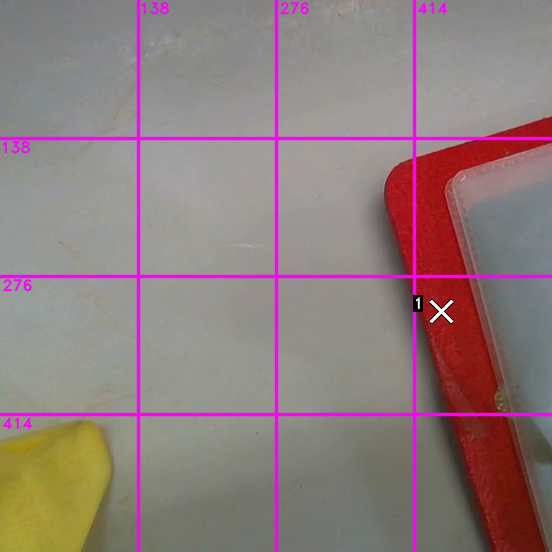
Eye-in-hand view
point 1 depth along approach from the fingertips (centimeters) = 1.4
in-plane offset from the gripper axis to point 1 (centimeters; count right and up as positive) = [+2.4, +2.4]
